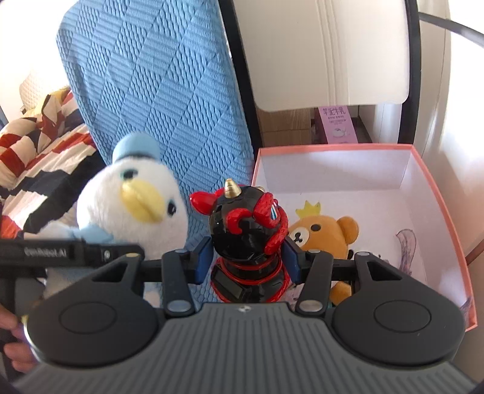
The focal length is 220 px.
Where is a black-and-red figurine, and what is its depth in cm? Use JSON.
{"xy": [247, 223], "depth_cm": 10.6}
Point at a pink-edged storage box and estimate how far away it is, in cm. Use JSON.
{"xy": [382, 185], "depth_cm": 40.5}
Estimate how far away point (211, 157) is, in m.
0.39
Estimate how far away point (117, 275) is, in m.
0.07
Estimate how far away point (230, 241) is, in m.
0.11
